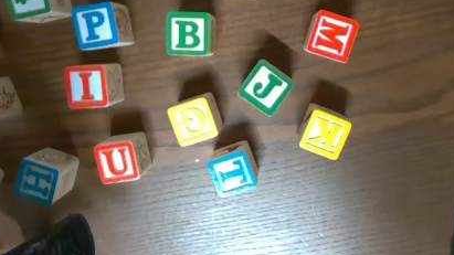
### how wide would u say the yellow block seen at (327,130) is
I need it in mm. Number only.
31

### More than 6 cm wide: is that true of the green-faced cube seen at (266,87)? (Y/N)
N

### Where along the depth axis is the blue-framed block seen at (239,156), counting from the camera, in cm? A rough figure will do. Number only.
26

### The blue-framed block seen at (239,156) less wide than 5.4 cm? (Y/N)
Y

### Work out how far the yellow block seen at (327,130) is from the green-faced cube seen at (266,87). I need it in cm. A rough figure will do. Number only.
5

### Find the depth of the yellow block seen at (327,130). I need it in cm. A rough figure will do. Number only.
26

